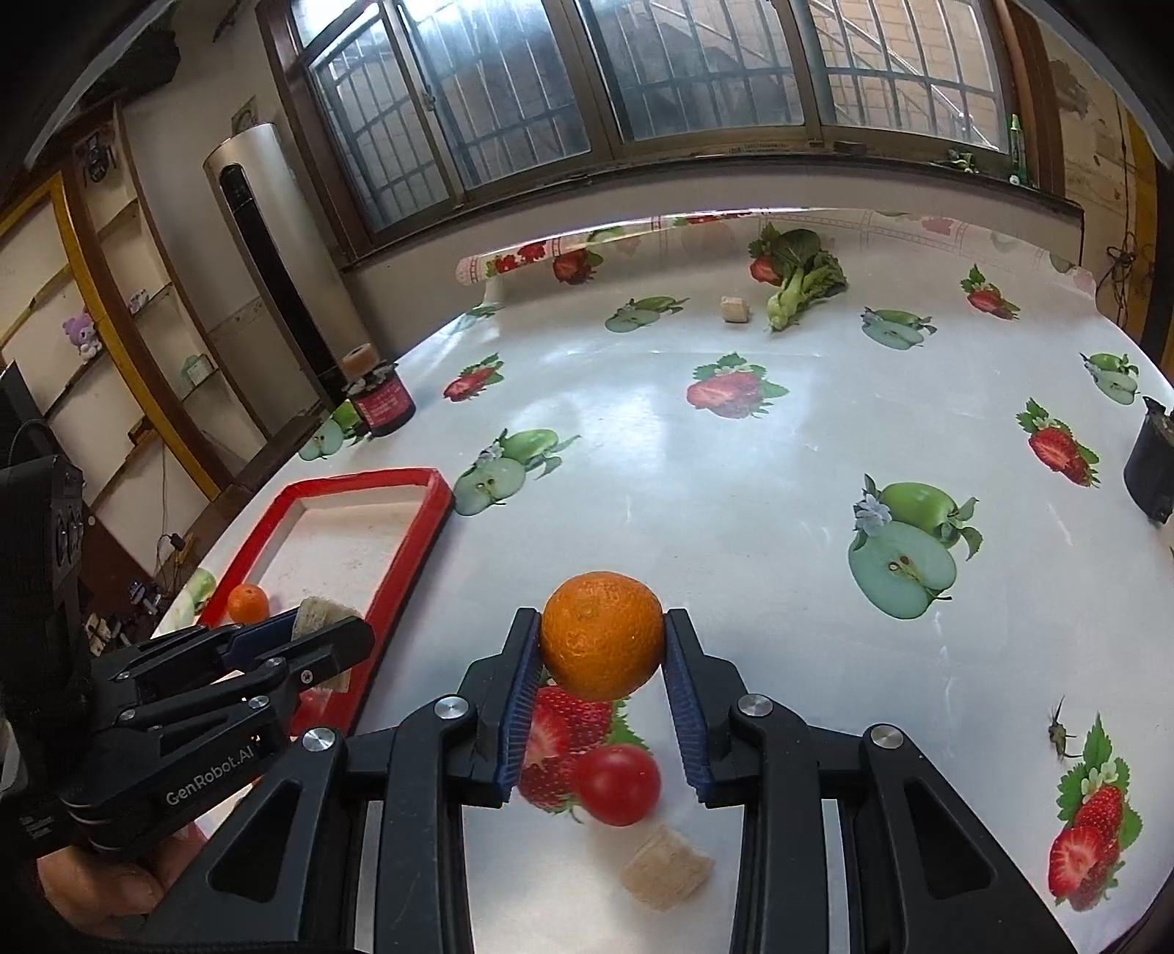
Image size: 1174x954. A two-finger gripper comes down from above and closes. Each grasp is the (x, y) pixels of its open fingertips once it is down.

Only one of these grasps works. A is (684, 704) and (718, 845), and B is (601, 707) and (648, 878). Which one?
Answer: B

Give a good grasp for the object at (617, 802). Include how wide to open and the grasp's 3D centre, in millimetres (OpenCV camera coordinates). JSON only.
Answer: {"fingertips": [[586, 843], [662, 733]], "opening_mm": 54, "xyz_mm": [10, 109, 149]}

